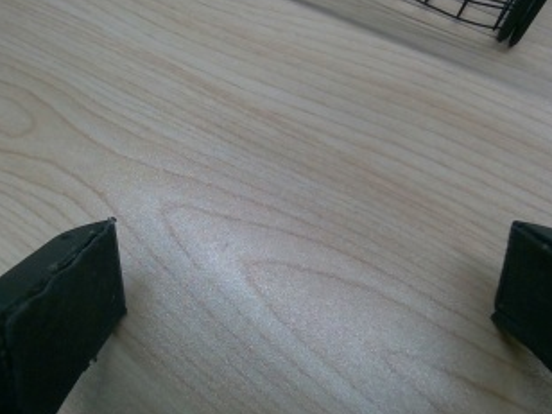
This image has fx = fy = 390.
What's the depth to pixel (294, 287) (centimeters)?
~9.8 cm

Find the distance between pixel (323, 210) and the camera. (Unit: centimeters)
~10.8 cm

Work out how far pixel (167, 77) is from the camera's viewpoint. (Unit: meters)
~0.132 m

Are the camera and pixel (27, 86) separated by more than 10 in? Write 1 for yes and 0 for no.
0

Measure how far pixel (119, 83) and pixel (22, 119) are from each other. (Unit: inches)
~1.3 in

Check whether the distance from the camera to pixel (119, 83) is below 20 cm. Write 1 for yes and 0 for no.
1

